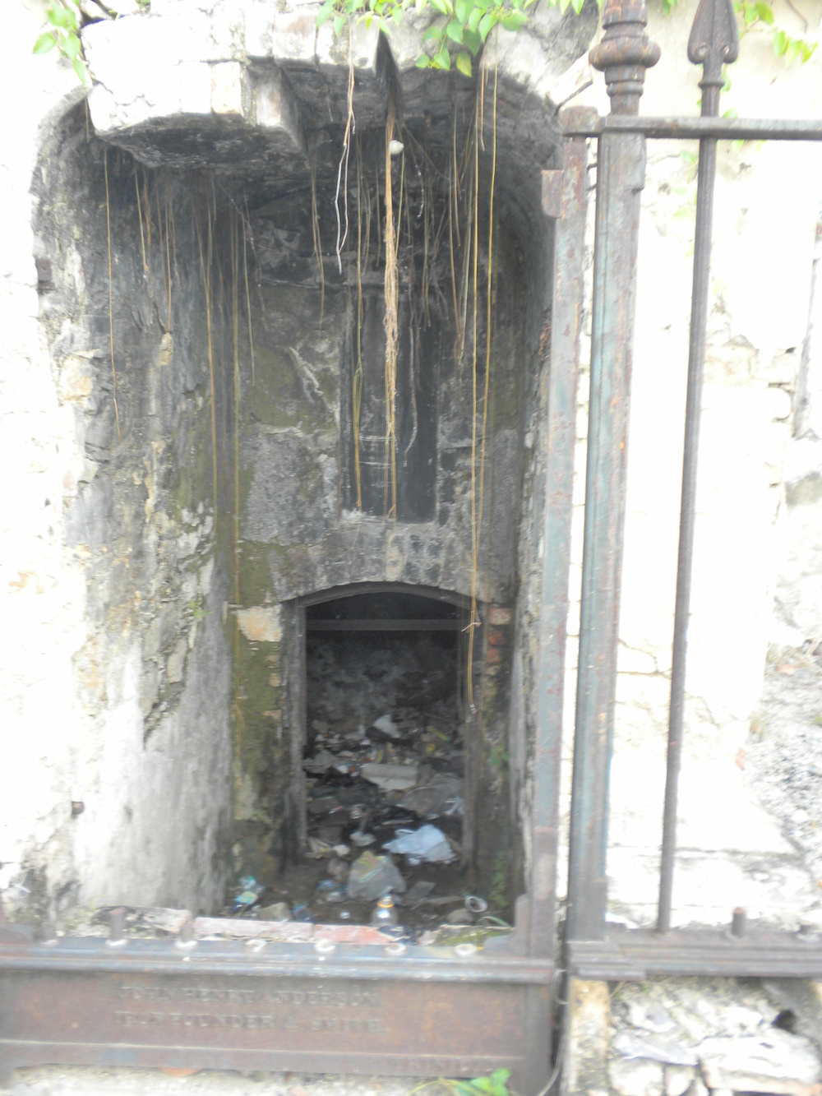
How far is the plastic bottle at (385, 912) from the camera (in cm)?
237.3
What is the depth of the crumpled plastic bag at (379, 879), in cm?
378.9
